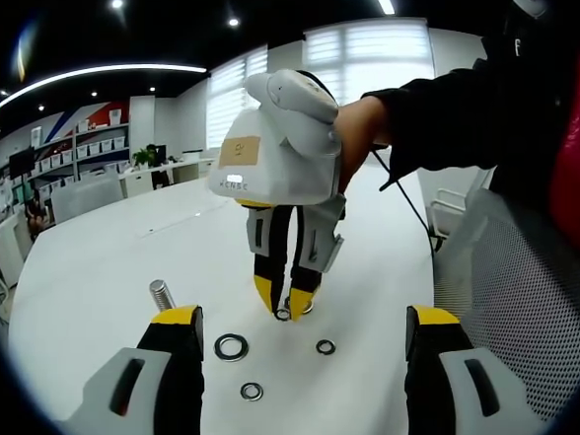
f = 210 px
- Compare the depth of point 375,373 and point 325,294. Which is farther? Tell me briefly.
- Farther: point 325,294
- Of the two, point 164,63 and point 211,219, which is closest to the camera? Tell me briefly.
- Should be point 211,219.
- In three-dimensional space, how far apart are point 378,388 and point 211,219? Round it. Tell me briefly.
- About 20 inches apart.
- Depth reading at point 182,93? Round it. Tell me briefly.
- Roughly 167 inches.
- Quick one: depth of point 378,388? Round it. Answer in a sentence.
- I'd say 5 inches.
